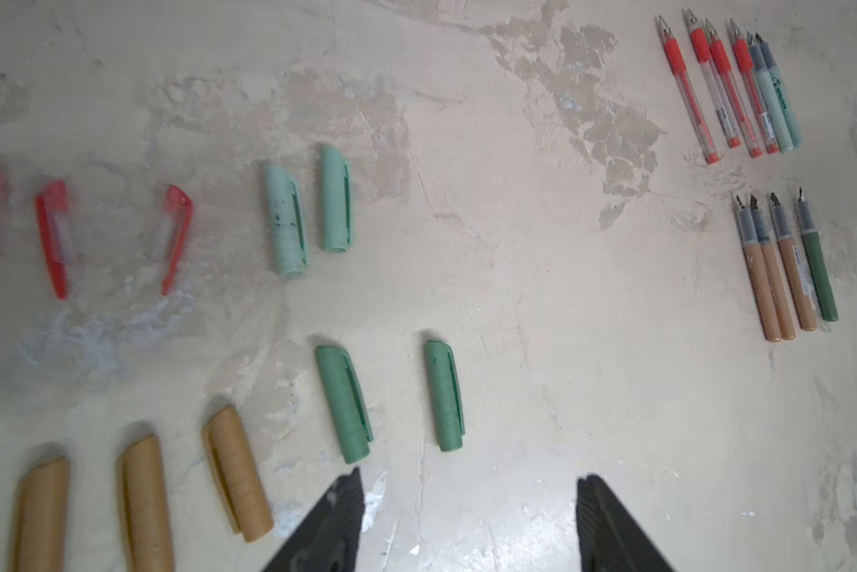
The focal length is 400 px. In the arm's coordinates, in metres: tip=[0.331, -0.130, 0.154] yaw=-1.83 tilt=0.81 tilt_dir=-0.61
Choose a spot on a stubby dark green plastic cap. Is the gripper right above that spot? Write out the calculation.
Stubby dark green plastic cap: pixel (337, 375)
Where the gripper would land: (376, 441)
Gap right in the image ~ -0.024 m
Gap up in the image ~ 0.032 m
Image right, in the arm's axes = (cos(yaw), sin(yaw)) = (cos(-1.83), sin(-1.83)) = (-0.256, -0.967)
Image up, in the arm's axes = (-sin(yaw), cos(yaw)) = (0.967, -0.256)
Move = gap right * image right + gap up * image up = -0.024 * (-0.256, -0.967) + 0.032 * (0.967, -0.256) = (0.037, 0.015) m
New position = tip + move = (0.331, -0.130) + (0.037, 0.015) = (0.368, -0.115) m
Distance to move = sqrt(0.037**2 + 0.015**2) = 0.040 m
Lined up (within 0.02 m)? 0.040 >= 0.02, so no
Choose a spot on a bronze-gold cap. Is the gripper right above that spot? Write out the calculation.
Bronze-gold cap: pixel (225, 440)
Where the gripper would land: (376, 441)
Gap right in the image ~ -0.071 m
Gap up in the image ~ 0.004 m
Image right, in the arm's axes = (cos(yaw), sin(yaw)) = (cos(-1.83), sin(-1.83)) = (-0.256, -0.967)
Image up, in the arm's axes = (-sin(yaw), cos(yaw)) = (0.967, -0.256)
Move = gap right * image right + gap up * image up = -0.071 * (-0.256, -0.967) + 0.004 * (0.967, -0.256) = (0.022, 0.068) m
New position = tip + move = (0.331, -0.130) + (0.022, 0.068) = (0.353, -0.062) m
Distance to move = sqrt(0.022**2 + 0.068**2) = 0.071 m
Lined up (within 0.02 m)? 0.071 >= 0.02, so no
